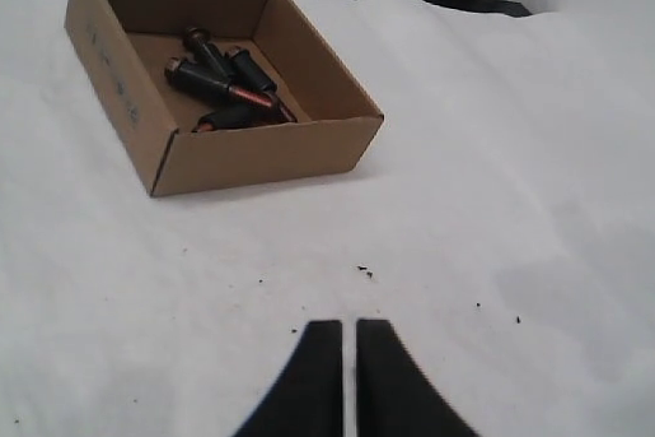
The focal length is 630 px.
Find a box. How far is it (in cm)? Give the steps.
Location: (129, 14)
Opposite edges: (88, 74), (380, 112)
Apparent span = √((380 - 88)² + (112 - 74)²) = 294 px
Physical span ≈ 18.0 cm
Depth = focal length · physical span / apparent span = 630 · 18.0 / 294 = 38.6 cm
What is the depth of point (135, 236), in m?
0.32
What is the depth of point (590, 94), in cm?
73.4
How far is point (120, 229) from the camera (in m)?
0.32
